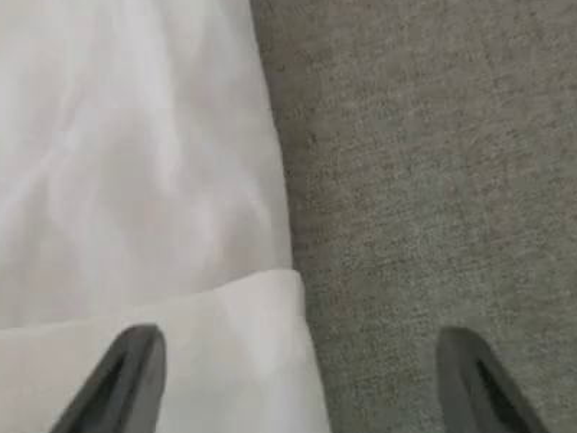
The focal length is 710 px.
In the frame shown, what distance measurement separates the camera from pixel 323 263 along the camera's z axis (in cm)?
15.4

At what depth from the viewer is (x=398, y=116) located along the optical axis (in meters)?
0.159

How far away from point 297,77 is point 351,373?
2.78 inches

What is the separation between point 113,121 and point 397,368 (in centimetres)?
8.5

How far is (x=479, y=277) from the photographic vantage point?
0.143m

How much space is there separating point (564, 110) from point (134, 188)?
9.3 centimetres

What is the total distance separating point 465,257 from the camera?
14.5 cm

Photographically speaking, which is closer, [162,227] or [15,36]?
[162,227]

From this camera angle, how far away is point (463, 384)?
0.092 meters

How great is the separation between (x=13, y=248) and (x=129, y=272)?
3.0cm

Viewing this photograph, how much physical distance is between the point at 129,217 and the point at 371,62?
6.5 cm

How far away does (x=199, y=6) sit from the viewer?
16.4cm

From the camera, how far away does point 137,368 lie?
95 millimetres

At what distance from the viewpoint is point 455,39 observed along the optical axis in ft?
0.530

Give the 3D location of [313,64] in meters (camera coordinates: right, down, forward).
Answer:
(0.006, -0.036, 0.170)

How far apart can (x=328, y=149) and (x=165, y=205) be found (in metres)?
0.039

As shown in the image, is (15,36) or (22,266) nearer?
(22,266)

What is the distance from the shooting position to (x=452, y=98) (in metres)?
0.157

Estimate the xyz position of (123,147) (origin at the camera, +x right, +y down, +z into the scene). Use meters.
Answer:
(-0.038, -0.015, 0.163)

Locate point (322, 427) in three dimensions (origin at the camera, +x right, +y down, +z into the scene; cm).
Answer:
(0.6, 3.8, 12.6)

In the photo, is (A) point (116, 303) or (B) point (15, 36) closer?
(A) point (116, 303)
